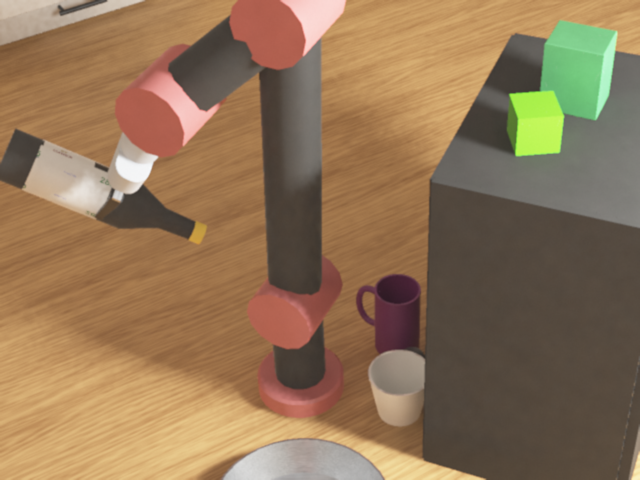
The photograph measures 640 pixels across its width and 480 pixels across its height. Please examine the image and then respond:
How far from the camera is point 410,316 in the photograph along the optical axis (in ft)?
5.880

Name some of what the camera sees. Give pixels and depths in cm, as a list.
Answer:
- mug [394,312]: 178.1 cm
- box [579,67]: 142.5 cm

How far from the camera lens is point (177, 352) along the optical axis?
6.151 ft

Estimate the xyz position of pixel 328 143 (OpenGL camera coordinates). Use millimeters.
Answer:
(16, 179, -2275)

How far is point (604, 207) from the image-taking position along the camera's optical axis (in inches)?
52.58

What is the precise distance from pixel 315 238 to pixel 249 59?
0.294 metres

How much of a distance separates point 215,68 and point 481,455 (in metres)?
0.636

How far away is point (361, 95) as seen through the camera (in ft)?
7.848

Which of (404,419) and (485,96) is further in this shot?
(404,419)

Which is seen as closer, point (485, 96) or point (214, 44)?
point (214, 44)

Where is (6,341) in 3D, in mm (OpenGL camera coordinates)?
(-488, -158, -1907)

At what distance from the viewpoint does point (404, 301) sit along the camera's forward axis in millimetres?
1852

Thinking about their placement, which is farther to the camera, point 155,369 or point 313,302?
point 155,369

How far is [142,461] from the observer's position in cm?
171.5

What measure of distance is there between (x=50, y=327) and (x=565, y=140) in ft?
2.961

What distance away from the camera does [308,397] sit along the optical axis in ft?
5.734

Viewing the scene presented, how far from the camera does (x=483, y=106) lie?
4.893 feet

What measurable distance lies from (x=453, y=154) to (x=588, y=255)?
19.4 cm
